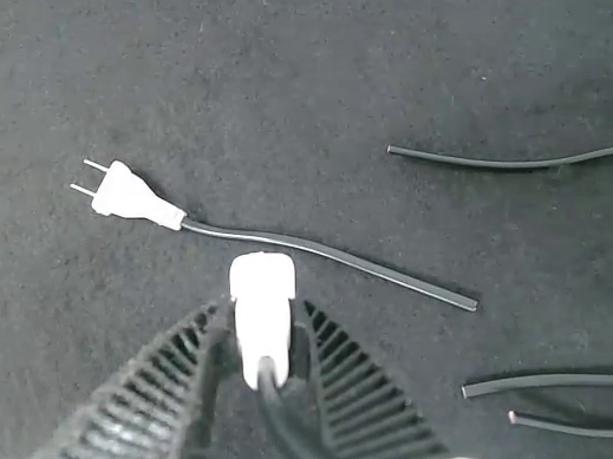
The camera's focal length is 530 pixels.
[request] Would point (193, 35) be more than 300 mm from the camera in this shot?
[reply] no
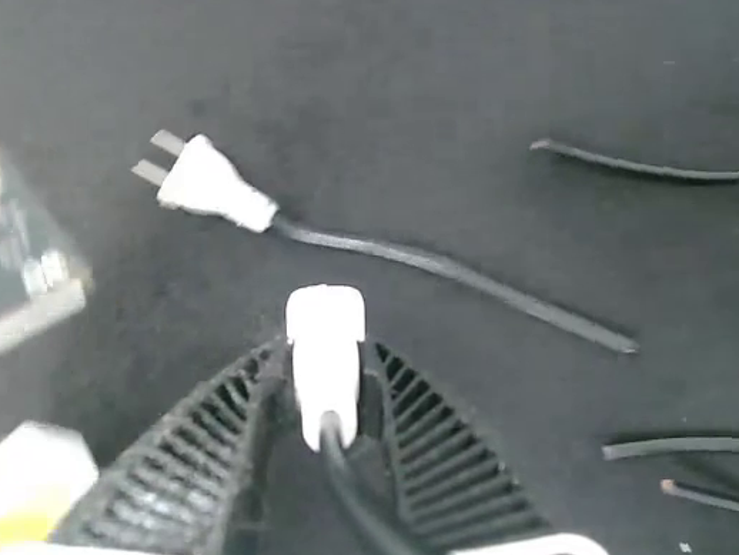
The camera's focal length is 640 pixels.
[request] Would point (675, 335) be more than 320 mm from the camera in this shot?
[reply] no
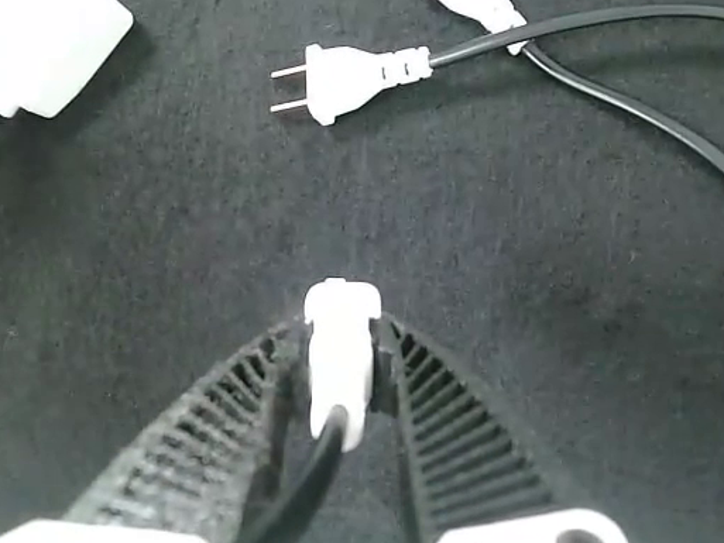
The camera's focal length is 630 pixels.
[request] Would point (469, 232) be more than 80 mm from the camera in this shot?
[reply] yes
